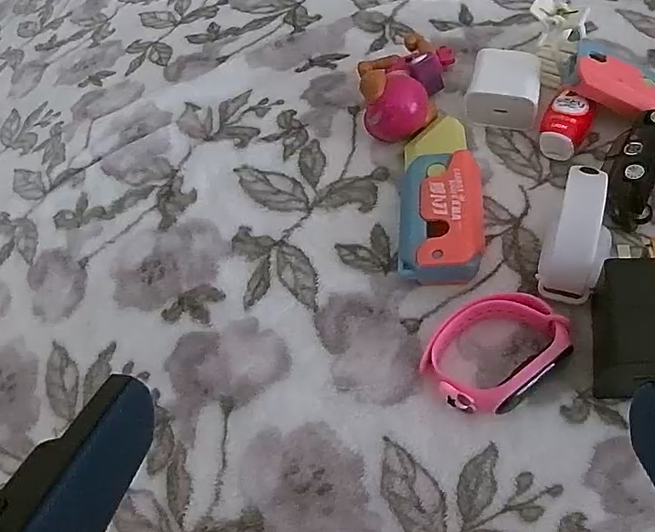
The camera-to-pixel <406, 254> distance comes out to 266 millimetres.
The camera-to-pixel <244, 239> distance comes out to 315 millimetres.
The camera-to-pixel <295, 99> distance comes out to 363 millimetres.
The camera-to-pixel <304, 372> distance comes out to 266 millimetres.
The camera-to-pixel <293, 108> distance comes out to 359 millimetres.
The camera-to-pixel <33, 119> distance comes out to 439 millimetres.
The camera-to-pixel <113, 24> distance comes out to 489 millimetres.
